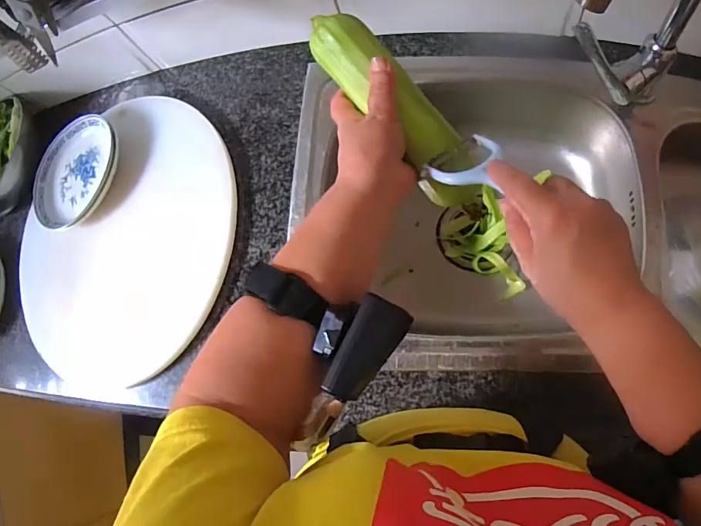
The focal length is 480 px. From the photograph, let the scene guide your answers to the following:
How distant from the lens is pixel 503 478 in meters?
0.258

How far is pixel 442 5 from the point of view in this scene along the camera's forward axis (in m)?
0.613

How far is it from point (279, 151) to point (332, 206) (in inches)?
11.51

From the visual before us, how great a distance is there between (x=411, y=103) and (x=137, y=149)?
0.437 metres

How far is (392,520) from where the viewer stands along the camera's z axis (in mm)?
193

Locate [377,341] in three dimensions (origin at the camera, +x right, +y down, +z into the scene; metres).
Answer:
(0.017, 0.050, 0.301)

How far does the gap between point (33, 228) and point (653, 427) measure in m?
0.849

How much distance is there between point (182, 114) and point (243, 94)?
92 millimetres

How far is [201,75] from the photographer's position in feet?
2.147

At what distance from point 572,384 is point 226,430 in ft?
1.212

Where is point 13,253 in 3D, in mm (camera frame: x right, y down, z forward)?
(-589, -41, 673)

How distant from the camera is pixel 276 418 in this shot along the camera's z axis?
0.946ft

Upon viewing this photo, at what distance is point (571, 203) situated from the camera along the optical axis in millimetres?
270

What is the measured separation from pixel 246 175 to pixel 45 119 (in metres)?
0.483

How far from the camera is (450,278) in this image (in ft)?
2.178

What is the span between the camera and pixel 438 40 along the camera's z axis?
57.7 cm

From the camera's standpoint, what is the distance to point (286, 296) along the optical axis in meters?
0.311

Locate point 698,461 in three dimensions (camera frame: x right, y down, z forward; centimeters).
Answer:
(20.8, 11.6, 21.1)
